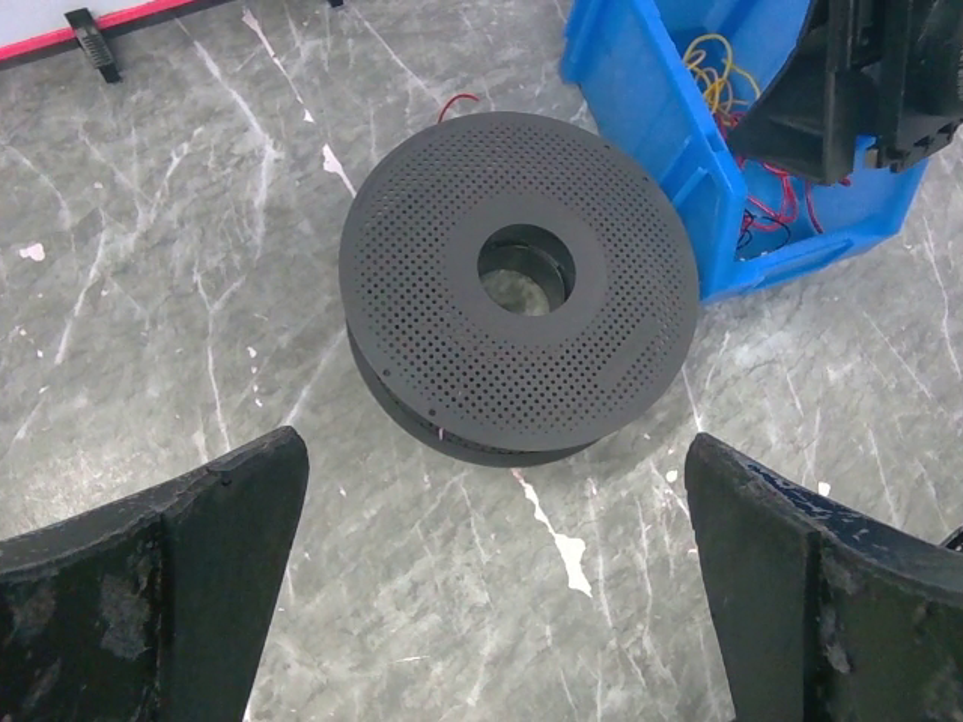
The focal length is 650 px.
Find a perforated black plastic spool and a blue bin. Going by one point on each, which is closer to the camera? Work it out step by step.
Perforated black plastic spool: at (524, 382), depth ≈ 33.5 cm
Blue bin: at (631, 36), depth ≈ 38.7 cm
Comparison: 33.5 < 38.7
Answer: perforated black plastic spool
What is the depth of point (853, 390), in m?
0.45
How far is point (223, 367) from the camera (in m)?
0.37
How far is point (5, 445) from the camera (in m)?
0.34
